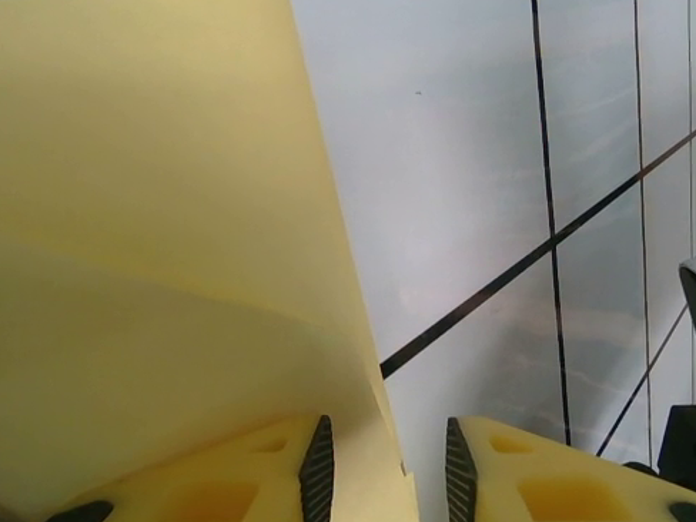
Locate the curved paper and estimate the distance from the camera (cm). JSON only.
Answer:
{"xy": [113, 246], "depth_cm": 7.5}

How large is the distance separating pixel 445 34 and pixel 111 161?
8.4 cm

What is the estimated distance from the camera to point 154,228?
0.078 meters

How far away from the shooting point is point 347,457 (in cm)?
11.2

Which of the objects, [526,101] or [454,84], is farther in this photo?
[526,101]

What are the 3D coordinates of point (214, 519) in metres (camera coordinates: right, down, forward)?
(-0.017, 0.033, 0.075)

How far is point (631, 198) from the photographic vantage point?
236mm

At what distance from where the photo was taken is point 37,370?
70 millimetres

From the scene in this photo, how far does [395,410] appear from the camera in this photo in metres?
0.123

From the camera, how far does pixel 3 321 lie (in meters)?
0.067

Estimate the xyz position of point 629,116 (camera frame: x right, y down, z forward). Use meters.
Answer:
(0.119, -0.061, 0.229)

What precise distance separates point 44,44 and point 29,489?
5.3 cm

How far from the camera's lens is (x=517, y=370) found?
16.6cm

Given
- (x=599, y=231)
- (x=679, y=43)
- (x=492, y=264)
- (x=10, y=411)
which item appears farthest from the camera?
(x=679, y=43)

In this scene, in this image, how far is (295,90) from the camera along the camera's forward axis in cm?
9.5

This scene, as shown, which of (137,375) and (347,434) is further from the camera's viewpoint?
(347,434)
